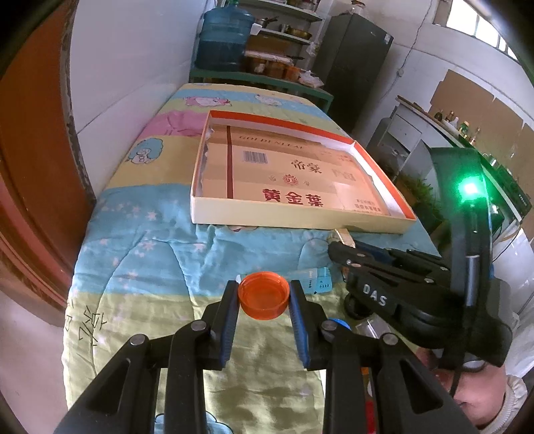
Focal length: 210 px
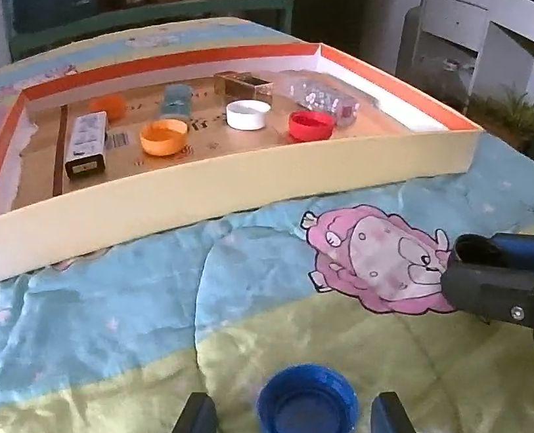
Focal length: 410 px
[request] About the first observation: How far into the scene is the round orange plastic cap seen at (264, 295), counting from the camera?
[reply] ~117 mm.
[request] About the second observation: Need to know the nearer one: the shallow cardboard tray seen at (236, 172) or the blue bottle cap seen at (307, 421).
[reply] The blue bottle cap.
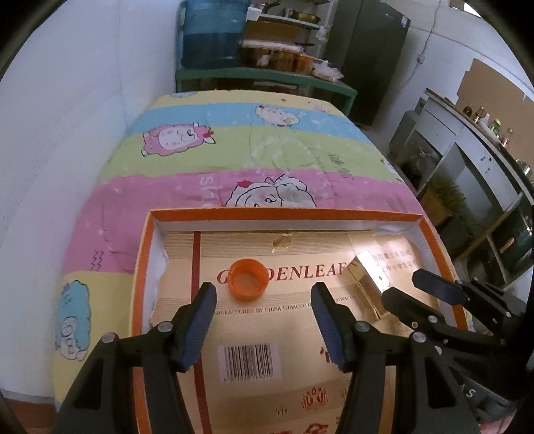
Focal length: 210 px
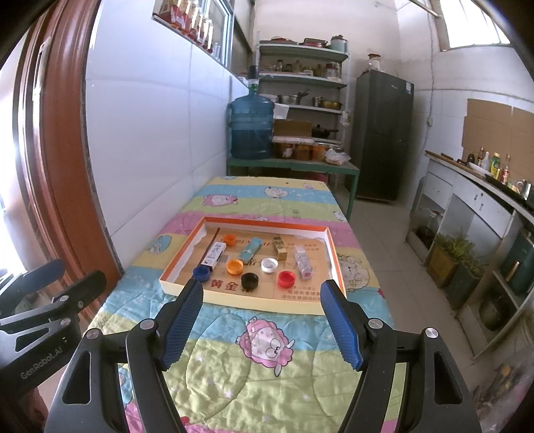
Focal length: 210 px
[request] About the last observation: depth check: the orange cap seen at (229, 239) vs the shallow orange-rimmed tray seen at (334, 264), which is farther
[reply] The orange cap.
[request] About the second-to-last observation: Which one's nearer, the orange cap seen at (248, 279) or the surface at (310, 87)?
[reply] The orange cap seen at (248, 279).
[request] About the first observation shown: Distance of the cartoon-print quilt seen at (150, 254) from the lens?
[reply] ~152 mm.
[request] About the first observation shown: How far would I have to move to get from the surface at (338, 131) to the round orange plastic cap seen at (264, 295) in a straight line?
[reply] ~538 mm.
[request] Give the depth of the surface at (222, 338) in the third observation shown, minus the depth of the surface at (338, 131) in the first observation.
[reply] -370 mm.
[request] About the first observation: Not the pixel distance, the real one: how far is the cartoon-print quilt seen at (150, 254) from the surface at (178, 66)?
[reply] ~662 mm.
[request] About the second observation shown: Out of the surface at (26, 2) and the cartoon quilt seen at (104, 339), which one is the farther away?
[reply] The surface at (26, 2).
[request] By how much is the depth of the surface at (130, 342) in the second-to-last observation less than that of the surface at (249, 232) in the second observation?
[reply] 123 mm.
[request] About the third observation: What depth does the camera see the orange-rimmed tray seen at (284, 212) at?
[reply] ~169 mm.
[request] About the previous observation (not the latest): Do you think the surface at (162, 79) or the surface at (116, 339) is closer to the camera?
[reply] The surface at (116, 339).
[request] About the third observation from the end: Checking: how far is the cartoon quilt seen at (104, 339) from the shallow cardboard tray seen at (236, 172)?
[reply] ~93 mm.
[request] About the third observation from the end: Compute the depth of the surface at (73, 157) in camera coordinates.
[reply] ~225 mm.
